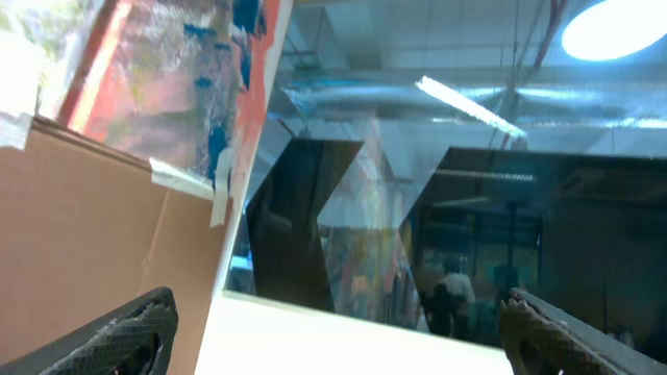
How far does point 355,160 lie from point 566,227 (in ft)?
1.554

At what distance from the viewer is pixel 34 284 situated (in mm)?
450

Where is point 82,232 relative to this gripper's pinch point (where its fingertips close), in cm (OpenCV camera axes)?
(-38.3, 3.4, 41.2)

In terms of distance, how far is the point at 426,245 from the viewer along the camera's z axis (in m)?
0.748

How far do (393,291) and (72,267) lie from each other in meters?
0.584

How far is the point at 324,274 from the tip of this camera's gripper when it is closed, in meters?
0.722

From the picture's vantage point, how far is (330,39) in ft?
3.222

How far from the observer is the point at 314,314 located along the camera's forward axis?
0.764 metres

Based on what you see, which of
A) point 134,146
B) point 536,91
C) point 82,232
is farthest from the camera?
point 536,91

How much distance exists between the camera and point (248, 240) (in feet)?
2.843

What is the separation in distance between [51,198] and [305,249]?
50.0cm

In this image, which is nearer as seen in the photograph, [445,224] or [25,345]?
[25,345]

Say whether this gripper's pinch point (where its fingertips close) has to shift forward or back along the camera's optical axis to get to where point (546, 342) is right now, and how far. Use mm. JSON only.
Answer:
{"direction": "back", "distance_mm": 21}

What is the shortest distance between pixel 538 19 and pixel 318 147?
0.631 meters

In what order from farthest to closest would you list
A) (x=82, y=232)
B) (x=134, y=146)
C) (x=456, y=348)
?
(x=456, y=348) → (x=134, y=146) → (x=82, y=232)

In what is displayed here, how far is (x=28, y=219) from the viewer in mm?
440

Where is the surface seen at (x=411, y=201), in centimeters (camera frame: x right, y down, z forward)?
(17.3, 3.1, 78.3)

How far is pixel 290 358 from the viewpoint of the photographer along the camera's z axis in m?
0.738

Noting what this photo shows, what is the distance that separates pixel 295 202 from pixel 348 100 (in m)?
0.306

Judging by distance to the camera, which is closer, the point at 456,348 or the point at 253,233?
the point at 456,348

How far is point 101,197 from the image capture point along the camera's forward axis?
53.2 centimetres

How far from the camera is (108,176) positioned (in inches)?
21.32

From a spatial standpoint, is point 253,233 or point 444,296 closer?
point 444,296

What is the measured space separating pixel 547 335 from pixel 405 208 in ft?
2.352

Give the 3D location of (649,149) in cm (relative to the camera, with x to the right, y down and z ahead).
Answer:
(63.5, -7.8, 67.8)

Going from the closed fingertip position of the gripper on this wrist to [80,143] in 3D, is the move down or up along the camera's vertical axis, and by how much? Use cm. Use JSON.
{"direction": "up", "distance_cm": 10.1}

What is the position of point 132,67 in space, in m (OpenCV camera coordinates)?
(-0.347, -0.207, 0.573)
